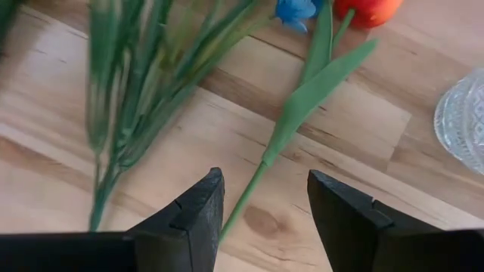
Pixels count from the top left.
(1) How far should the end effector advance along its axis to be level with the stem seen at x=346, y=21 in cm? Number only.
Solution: 6.5
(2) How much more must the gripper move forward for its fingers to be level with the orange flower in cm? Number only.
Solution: 5.6
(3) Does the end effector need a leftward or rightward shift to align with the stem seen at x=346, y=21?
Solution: right
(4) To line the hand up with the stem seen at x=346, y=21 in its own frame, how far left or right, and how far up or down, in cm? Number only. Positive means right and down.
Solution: [4.9, -6.9]
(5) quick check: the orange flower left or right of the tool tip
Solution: right
